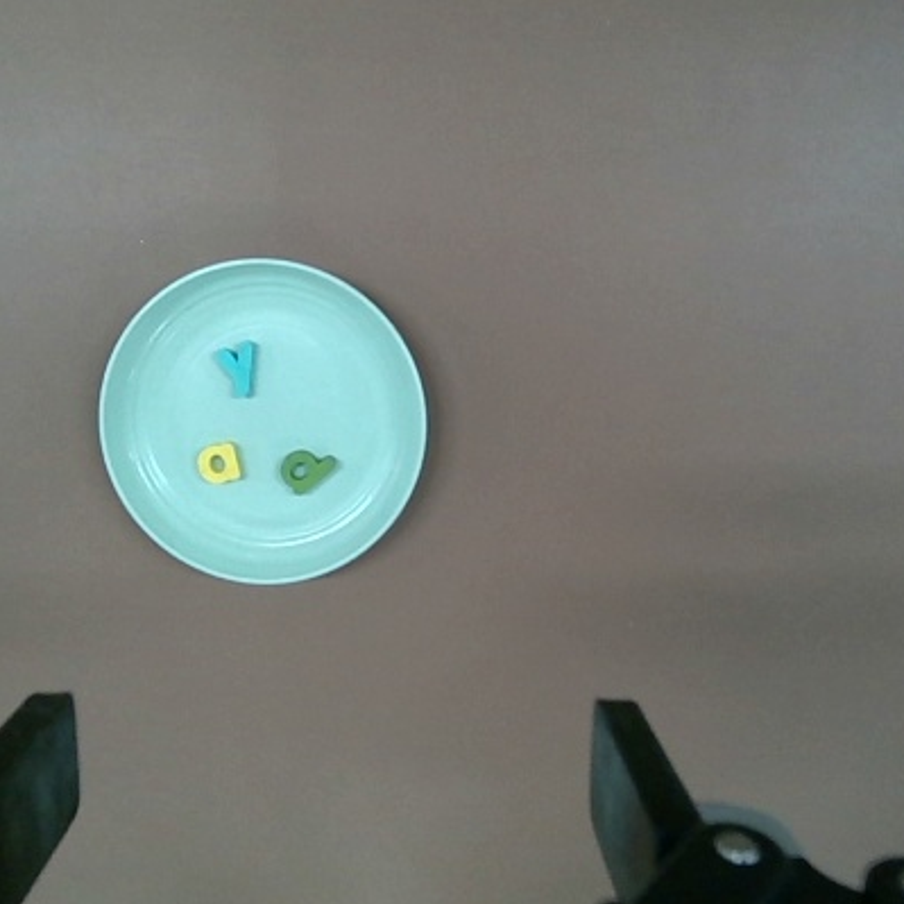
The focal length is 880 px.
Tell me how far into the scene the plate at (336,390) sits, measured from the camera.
21.5 in
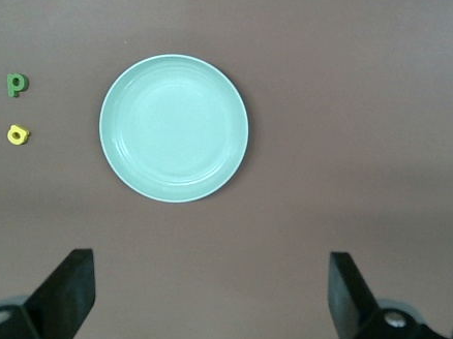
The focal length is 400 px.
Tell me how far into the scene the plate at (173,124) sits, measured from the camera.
21.7 in
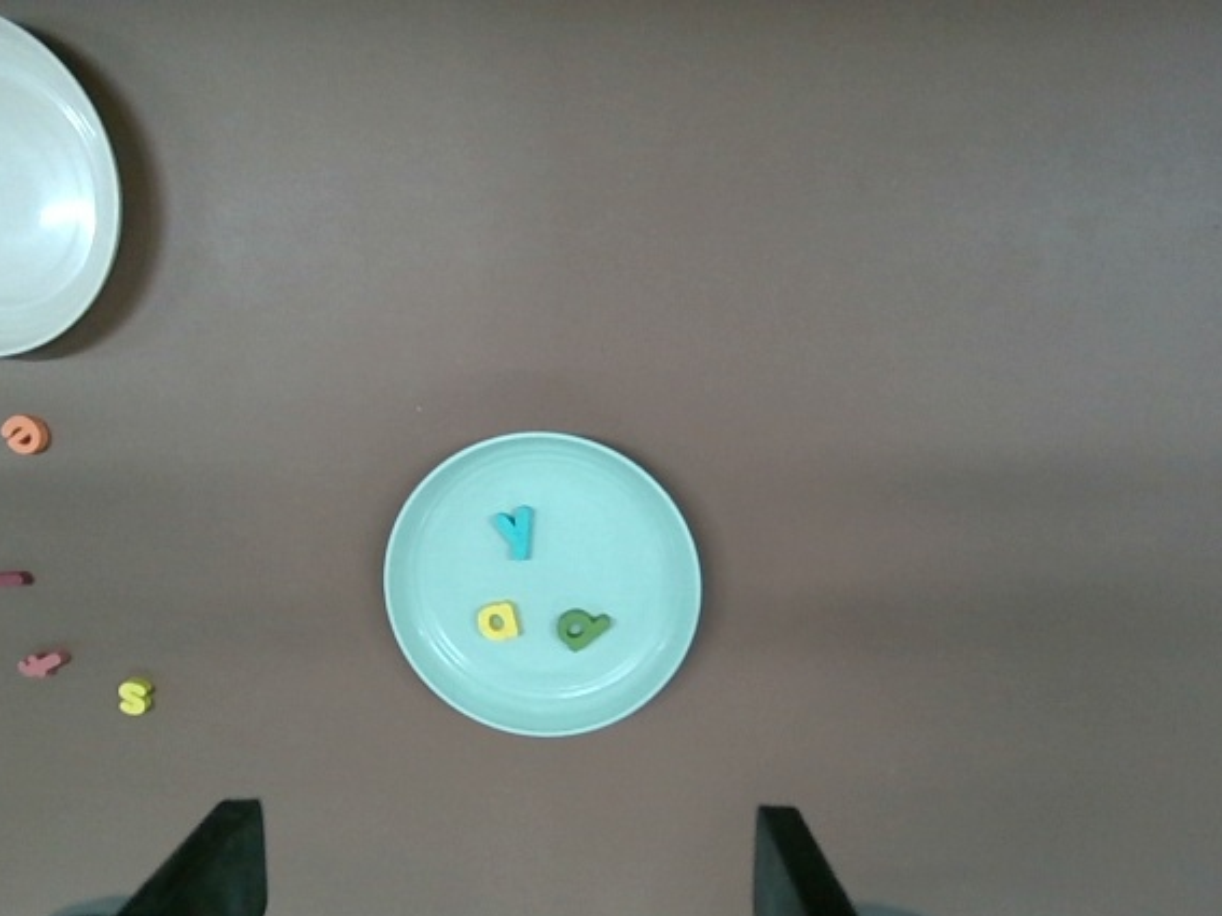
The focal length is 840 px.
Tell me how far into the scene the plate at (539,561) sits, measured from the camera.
21.2 in
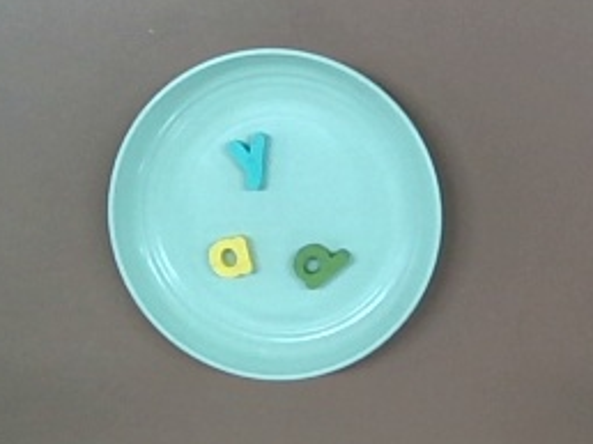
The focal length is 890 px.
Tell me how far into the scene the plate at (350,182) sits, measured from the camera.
21.4 in
